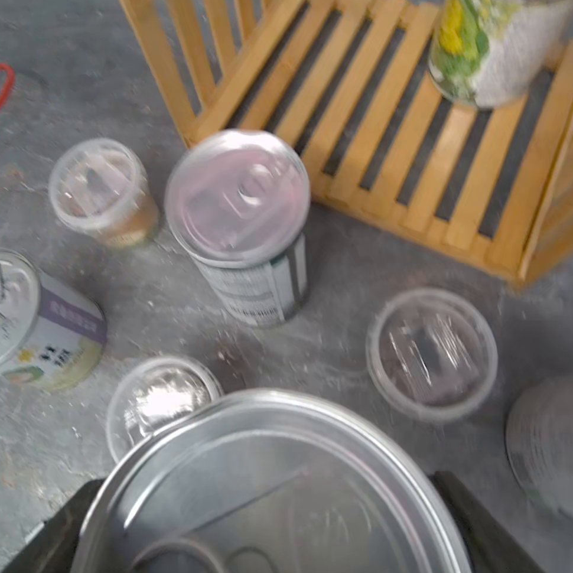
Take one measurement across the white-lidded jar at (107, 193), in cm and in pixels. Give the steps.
Actual size ~ 6.7 cm
Edges: (55, 211), (146, 181)
Size in the image = sqrt((146 - 55)**2 + (211 - 181)**2) = 96 px
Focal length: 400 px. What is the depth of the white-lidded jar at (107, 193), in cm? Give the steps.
Distance from the camera = focal length * actual size / size in the image = 400 * 6.7 / 96 = 27.9 cm
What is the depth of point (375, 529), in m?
0.078
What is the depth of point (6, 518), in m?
0.281
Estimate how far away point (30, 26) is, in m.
0.450
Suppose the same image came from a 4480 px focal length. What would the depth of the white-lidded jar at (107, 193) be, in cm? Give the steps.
Distance from the camera = focal length * actual size / size in the image = 4480 * 6.7 / 96 = 312.7 cm
